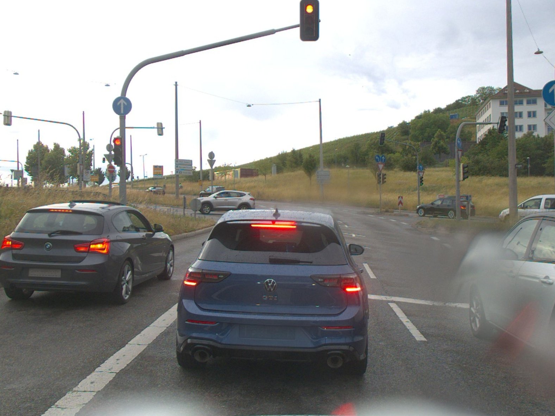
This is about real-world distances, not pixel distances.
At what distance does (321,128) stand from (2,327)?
6233 cm

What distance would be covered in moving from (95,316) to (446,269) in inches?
375

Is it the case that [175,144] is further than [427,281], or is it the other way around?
[175,144]

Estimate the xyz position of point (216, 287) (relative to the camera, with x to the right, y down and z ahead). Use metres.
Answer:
(-0.51, 0.63, 4.76)

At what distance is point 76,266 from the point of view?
779cm

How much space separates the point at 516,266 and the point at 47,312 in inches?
236

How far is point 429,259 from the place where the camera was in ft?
54.2

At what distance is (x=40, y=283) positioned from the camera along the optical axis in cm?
779

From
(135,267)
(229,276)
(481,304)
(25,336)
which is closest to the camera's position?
(229,276)

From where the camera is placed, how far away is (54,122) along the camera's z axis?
135ft

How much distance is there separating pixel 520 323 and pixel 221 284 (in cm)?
312

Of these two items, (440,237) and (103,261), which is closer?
(103,261)

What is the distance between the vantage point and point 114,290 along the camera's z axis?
816 cm

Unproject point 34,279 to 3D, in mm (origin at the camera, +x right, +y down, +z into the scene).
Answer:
(-3293, 925, 7765)

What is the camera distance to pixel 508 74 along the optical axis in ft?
90.5

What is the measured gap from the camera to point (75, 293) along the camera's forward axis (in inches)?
316

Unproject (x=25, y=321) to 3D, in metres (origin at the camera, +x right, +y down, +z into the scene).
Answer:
(-3.15, 1.35, 7.18)

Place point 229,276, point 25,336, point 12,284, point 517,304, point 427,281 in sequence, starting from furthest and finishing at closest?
1. point 427,281
2. point 12,284
3. point 25,336
4. point 517,304
5. point 229,276

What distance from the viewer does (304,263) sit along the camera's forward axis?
473 cm

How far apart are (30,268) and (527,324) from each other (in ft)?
20.4

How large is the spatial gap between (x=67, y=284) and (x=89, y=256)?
0.45 meters

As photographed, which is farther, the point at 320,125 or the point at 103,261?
the point at 320,125

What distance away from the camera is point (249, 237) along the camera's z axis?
501cm
